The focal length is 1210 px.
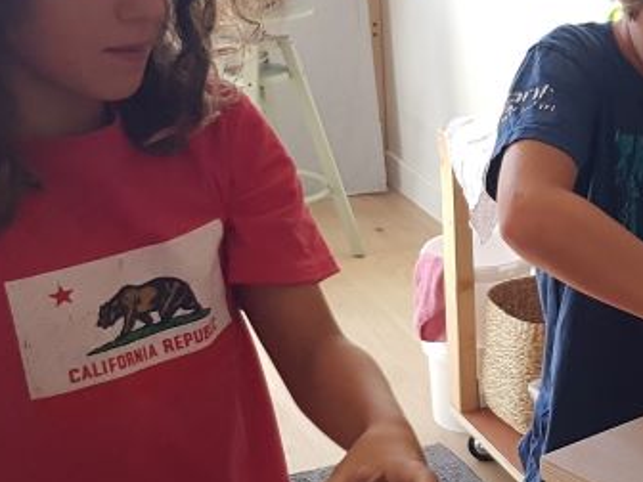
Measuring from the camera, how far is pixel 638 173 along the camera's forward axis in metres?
1.03

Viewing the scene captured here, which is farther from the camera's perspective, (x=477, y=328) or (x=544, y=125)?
(x=477, y=328)

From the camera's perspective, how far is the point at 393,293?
2.94m

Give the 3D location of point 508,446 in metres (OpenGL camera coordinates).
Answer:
(0.31, -0.35, -2.02)

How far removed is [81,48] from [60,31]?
2 centimetres

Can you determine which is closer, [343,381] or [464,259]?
[343,381]

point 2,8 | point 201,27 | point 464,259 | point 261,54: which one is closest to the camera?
point 2,8

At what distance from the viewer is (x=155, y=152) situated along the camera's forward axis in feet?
2.71

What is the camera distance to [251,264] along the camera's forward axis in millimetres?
835

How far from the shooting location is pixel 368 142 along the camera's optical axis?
143 inches

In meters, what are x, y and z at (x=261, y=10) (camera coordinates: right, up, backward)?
(-0.05, 0.19, -1.03)

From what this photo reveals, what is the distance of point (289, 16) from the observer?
3.07 meters

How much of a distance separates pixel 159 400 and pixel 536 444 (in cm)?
45

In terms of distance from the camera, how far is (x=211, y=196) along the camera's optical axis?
0.84m

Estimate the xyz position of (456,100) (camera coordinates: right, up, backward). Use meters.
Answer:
(0.35, 0.36, -3.10)

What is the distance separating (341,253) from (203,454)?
239 cm

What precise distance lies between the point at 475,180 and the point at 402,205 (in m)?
1.75

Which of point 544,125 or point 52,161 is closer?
point 52,161

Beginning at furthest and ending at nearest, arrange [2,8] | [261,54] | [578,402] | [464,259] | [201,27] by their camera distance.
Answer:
[261,54], [464,259], [578,402], [201,27], [2,8]

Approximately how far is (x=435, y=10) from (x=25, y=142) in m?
2.49

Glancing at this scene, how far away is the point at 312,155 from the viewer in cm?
361

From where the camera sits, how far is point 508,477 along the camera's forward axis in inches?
82.0

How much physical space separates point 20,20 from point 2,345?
0.20m
